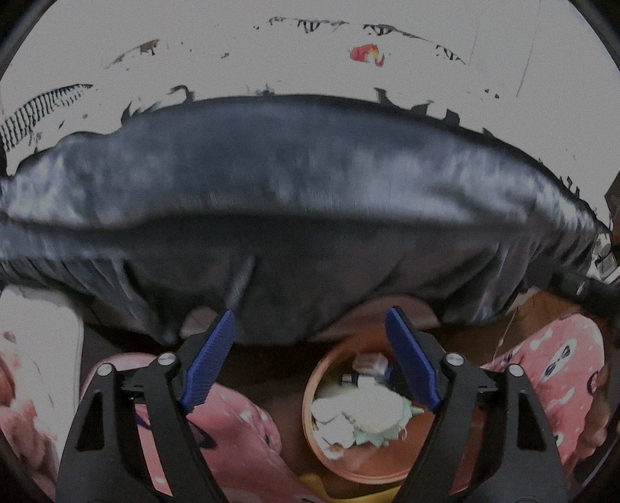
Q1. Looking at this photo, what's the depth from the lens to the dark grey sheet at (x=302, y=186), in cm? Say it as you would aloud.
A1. thirteen centimetres

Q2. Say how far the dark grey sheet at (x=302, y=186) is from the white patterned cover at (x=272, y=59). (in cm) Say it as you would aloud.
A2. thirty-two centimetres

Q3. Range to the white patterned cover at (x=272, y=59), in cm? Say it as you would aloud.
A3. twenty-nine centimetres

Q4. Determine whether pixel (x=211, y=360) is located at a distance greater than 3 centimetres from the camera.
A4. yes

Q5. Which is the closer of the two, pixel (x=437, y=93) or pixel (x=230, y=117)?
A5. pixel (x=230, y=117)

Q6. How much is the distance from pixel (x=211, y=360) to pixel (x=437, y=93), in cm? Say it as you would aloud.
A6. thirty-three centimetres

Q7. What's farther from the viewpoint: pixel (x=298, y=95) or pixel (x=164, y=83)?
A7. pixel (x=164, y=83)

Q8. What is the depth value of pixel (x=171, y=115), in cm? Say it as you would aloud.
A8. fourteen centimetres

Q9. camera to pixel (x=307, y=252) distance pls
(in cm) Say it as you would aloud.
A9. sixteen centimetres

